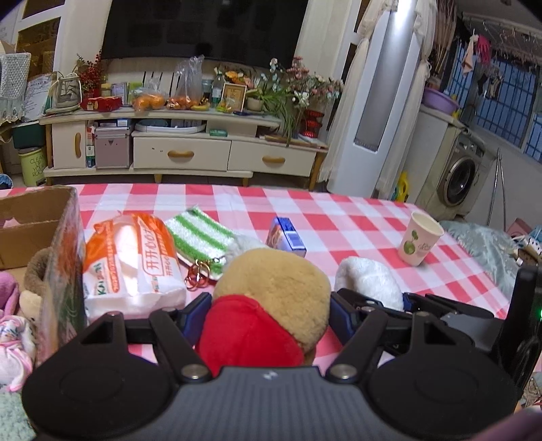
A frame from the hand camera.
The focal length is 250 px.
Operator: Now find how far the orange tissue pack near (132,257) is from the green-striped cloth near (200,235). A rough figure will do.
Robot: about 13 cm
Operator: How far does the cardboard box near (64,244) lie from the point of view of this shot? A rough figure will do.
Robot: about 15 cm
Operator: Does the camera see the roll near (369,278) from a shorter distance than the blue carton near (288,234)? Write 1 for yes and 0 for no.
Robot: 1
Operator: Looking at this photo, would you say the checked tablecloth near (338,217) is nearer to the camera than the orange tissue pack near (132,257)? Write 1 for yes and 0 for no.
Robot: 0
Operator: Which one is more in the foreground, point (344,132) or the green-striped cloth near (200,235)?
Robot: the green-striped cloth near (200,235)
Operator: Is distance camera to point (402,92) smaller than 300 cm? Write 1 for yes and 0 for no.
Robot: 1
